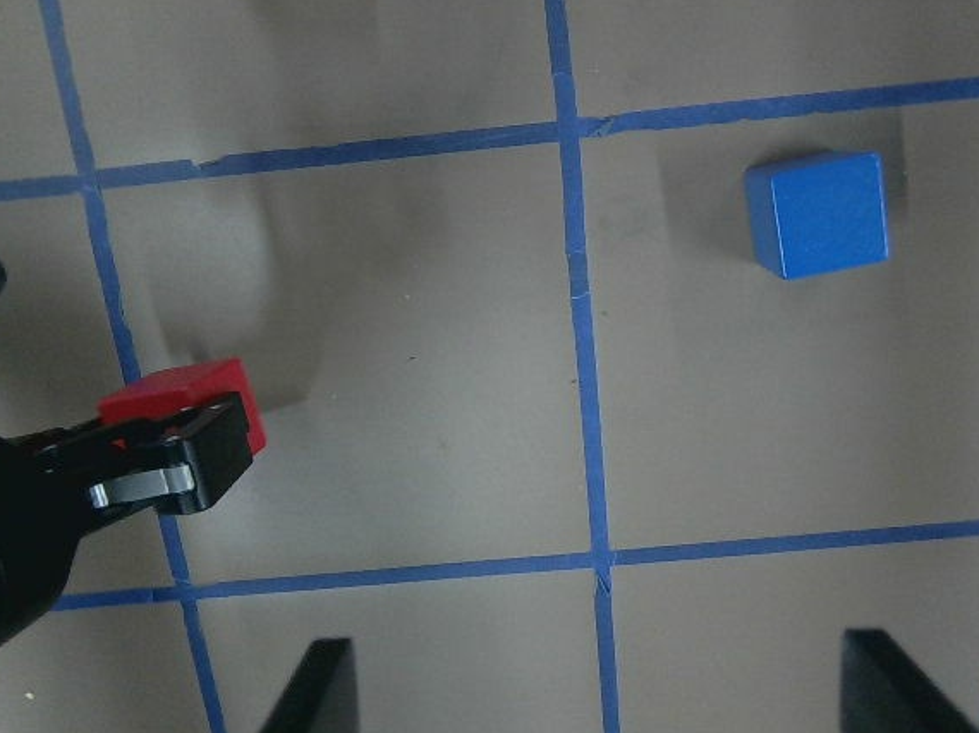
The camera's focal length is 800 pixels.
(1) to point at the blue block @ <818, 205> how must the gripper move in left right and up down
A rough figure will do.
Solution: right 0.11 metres; up 0.11 metres
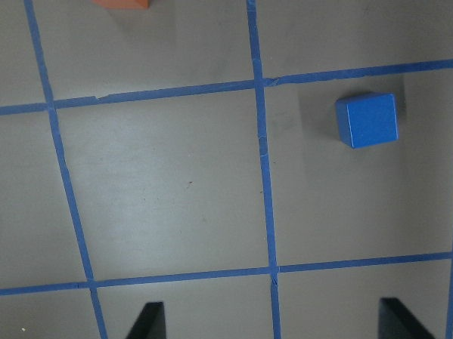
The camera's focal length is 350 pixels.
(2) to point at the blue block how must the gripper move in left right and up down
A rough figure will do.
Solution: right 0.11 metres; up 0.10 metres
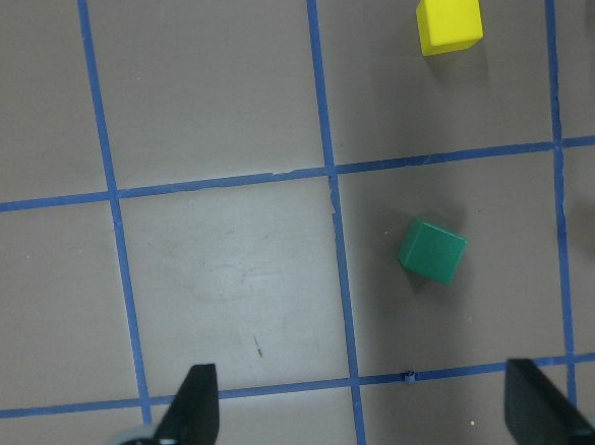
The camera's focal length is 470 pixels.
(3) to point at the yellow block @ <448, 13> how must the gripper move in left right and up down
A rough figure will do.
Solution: right 0.11 metres; up 0.20 metres
